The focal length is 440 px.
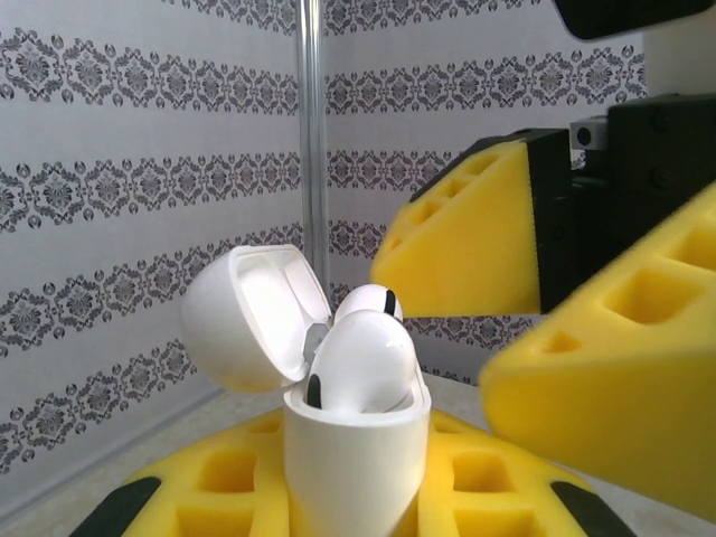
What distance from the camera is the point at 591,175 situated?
0.491ft

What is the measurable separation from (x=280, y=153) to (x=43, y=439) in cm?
55.5

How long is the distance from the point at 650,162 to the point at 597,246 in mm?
34

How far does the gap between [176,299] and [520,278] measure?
0.606 meters

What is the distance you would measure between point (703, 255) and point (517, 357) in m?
0.033

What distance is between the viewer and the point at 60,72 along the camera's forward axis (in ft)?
1.594

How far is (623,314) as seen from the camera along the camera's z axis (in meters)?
0.071

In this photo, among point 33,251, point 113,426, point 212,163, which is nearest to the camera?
point 33,251

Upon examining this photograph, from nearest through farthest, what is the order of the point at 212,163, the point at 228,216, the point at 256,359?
1. the point at 256,359
2. the point at 212,163
3. the point at 228,216

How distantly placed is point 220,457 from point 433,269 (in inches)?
3.14

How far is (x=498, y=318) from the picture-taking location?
2.445ft

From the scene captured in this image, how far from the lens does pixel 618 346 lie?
62mm

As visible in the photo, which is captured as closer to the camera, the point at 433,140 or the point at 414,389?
the point at 414,389

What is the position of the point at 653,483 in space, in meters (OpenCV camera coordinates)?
(0.045, 0.031, 0.064)

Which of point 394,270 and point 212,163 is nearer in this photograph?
point 394,270

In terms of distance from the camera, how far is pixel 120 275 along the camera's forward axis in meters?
0.579

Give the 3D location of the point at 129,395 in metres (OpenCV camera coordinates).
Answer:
(-0.310, 0.173, 0.612)

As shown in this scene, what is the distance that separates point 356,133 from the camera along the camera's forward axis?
80.5cm

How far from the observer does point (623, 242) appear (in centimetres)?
13.7

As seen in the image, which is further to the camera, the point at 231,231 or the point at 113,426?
the point at 231,231

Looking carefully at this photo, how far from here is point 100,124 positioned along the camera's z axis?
0.530m

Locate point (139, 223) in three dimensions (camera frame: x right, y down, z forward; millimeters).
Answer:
(-285, -66, 590)

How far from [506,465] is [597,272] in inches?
4.11
